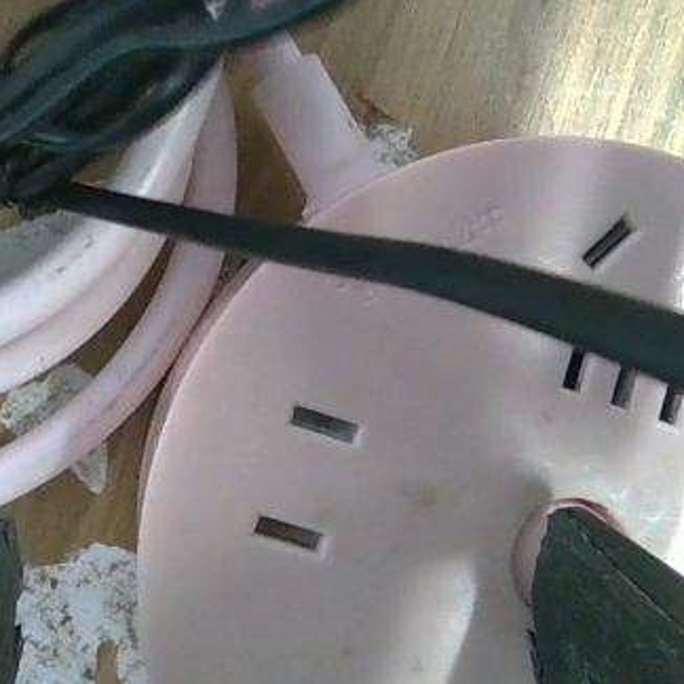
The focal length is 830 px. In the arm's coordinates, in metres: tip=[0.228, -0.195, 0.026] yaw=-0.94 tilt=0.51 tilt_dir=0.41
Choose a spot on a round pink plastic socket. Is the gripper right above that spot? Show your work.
Round pink plastic socket: at (438, 457)
Spot straight below the gripper: (271, 571)
Offset right in the picture ≈ 0.019 m
Offset up in the picture ≈ 0.014 m
Picture right, in the arm's axes = (cos(yaw), sin(yaw)) = (cos(-0.94), sin(-0.94)) = (0.590, -0.808)
Picture up, in the arm's axes = (-sin(yaw), cos(yaw)) = (0.808, 0.590)
Move = offset right × picture right + offset up × picture up = 0.019 × (0.590, -0.808) + 0.014 × (0.808, 0.590) = (0.023, -0.007) m
Goal = tip + move = (0.228, -0.195) + (0.023, -0.007) = (0.251, -0.202) m
Distance to move = √(0.023² + (-0.007)²) = 0.024 m
Lined up (within 0.02 m)? 0.024 ≥ 0.02, so no
